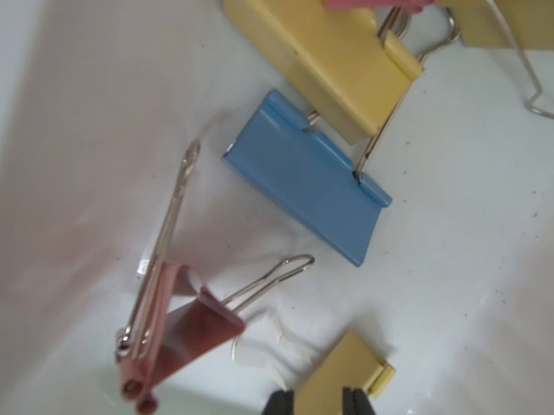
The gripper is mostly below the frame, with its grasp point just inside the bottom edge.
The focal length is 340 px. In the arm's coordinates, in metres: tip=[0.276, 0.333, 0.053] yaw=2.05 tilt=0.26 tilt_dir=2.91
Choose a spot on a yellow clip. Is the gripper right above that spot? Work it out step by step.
Yellow clip: pixel (338, 377)
Going straight down, the gripper lands at: (306, 327)
Gap right in the image ≈ 0.011 m
Gap up in the image ≈ -0.017 m
Image right, in the arm's axes = (cos(yaw), sin(yaw)) = (cos(2.05), sin(2.05)) = (-0.461, 0.887)
Image up, in the arm's axes = (-sin(yaw), cos(yaw)) = (-0.887, -0.461)
Move = gap right × image right + gap up × image up = 0.011 × (-0.461, 0.887) + (-0.017) × (-0.887, -0.461) = (0.010, 0.018) m
Target = tip + move = (0.276, 0.333) + (0.010, 0.018) = (0.286, 0.351) m
Length of the move = √(0.010² + 0.018²) = 0.021 m
Lined up (within 0.02 m)? 0.021 ≥ 0.02, so no
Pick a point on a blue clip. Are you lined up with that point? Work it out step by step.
Blue clip: pixel (306, 176)
Going straight down, the gripper lands at: (306, 327)
Gap right in the image ≈ -0.002 m
Gap up in the image ≈ 0.057 m
Image right, in the arm's axes = (cos(yaw), sin(yaw)) = (cos(2.05), sin(2.05)) = (-0.461, 0.887)
Image up, in the arm's axes = (-sin(yaw), cos(yaw)) = (-0.887, -0.461)
Move = gap right × image right + gap up × image up = -0.002 × (-0.461, 0.887) + 0.057 × (-0.887, -0.461) = (-0.050, -0.028) m
Target = tip + move = (0.276, 0.333) + (-0.050, -0.028) = (0.226, 0.305) m
Length of the move = √((-0.050)² + (-0.028)²) = 0.057 m
Lined up (within 0.02 m)? 0.057 ≥ 0.02, so no
